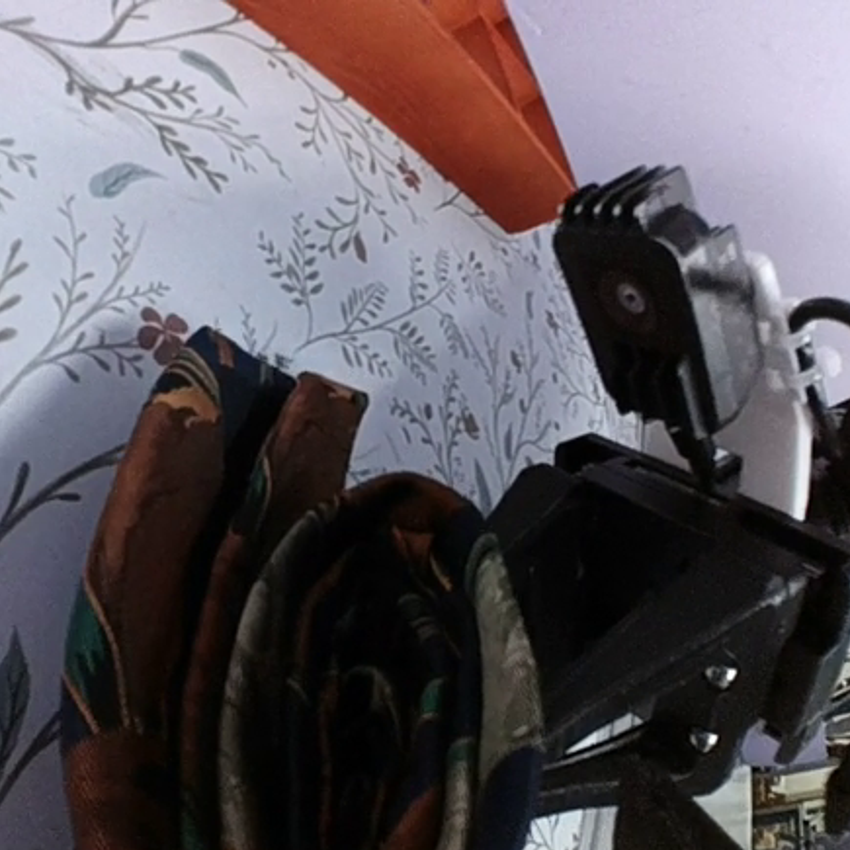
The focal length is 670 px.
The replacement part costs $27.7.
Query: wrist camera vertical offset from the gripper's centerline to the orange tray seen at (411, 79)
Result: up 0.123m
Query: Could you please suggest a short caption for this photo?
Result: Rolled patterned fabric beside black robotic hardware
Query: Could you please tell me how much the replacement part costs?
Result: The replacement part costs $27.7.
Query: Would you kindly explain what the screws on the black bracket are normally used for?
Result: Screws are normally used to fasten parts together securely.
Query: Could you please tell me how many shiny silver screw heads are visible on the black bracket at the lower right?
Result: There are two shiny silver screw heads on the black bracket.
